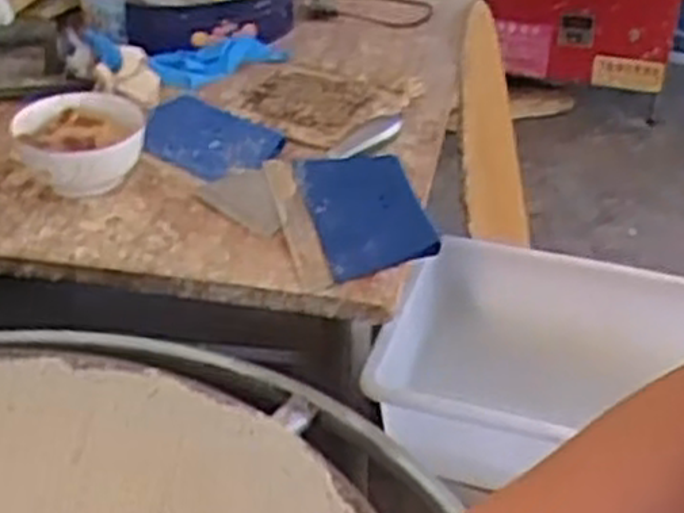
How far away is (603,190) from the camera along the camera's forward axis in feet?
6.49

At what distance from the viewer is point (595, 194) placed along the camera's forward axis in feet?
6.46

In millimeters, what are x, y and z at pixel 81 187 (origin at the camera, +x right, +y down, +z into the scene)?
(-234, -62, 921)

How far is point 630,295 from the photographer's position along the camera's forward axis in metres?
1.03

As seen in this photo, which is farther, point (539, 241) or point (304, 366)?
point (539, 241)

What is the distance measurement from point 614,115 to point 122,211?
1.49 m

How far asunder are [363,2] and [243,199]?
511mm

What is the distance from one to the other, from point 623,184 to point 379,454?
1.43 m

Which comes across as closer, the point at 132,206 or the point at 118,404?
the point at 118,404

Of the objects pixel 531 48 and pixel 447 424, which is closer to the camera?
pixel 447 424

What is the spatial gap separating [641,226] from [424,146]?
1.01 metres

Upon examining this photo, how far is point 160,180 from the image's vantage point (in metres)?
0.96

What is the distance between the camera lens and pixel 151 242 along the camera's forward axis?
2.888 feet

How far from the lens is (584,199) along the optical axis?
6.448 feet

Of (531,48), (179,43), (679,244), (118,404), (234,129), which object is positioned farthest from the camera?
(531,48)

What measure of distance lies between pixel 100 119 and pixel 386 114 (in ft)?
0.95

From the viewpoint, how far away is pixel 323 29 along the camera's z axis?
49.77 inches

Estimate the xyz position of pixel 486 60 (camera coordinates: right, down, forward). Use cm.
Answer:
(24.8, -33.6, 174.1)

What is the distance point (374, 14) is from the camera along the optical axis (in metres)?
1.30

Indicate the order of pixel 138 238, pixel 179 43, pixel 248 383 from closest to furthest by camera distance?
pixel 248 383, pixel 138 238, pixel 179 43

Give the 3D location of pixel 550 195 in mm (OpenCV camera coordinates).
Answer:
(406, -119, 1988)

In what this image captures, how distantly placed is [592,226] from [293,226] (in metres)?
1.11

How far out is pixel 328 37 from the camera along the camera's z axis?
4.066ft
